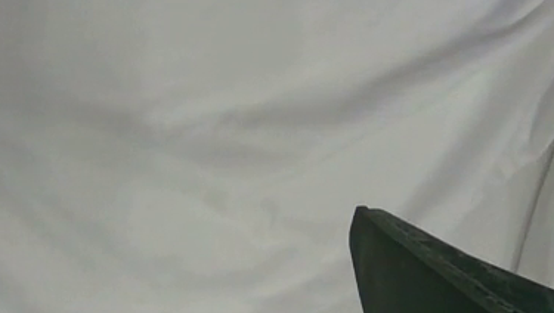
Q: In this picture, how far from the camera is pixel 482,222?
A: 37.3 centimetres
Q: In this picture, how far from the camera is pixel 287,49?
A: 26.4 centimetres
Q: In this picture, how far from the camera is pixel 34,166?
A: 20.9 centimetres
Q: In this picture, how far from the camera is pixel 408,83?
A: 31.2 centimetres
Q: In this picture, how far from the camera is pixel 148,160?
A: 23.6 centimetres
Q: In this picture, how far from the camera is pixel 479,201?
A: 36.7 centimetres
